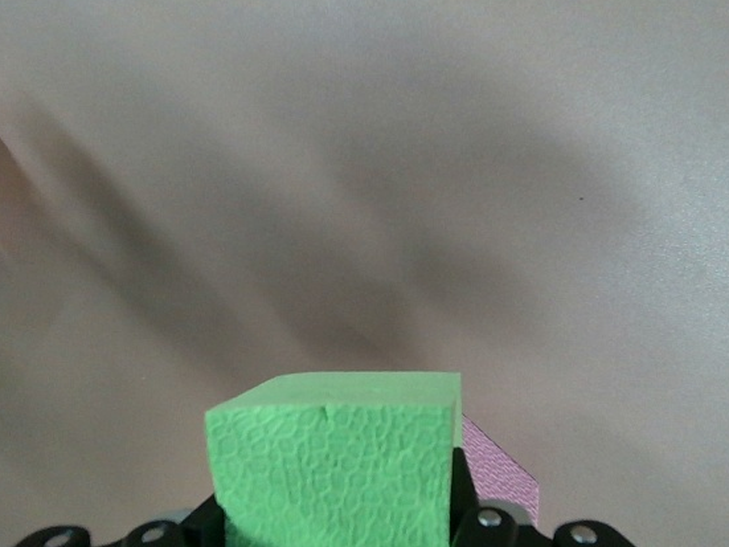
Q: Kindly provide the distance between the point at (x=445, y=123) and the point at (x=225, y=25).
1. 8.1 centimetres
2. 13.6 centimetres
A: 2
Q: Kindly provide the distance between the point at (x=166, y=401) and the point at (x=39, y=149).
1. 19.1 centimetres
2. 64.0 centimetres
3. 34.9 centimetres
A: 1
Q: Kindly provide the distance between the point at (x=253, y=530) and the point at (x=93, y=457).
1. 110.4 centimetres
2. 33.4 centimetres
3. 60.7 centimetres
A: 2
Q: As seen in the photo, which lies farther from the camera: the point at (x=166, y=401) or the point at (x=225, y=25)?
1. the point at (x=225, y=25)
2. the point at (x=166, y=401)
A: 2
